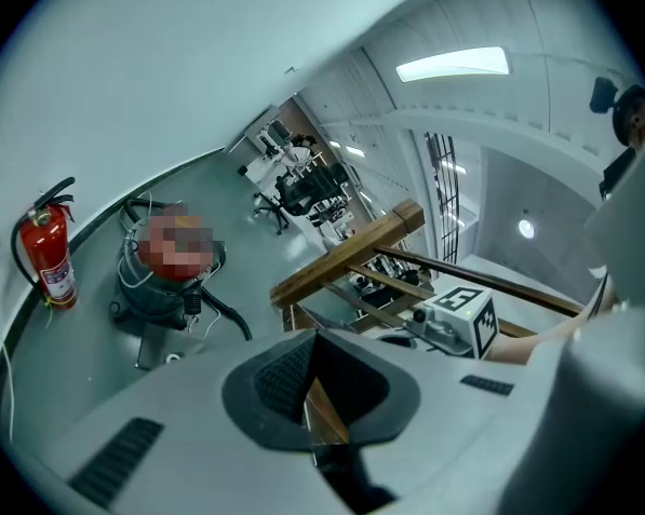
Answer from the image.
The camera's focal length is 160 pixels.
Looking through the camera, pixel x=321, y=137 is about 4.75 m away.
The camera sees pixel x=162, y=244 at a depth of 0.32 m.
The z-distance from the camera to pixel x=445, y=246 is 4.59 m.
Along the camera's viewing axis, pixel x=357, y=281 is 4.04 m out.
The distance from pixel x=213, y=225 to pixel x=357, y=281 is 3.49 m.
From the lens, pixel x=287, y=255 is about 2.01 m away.
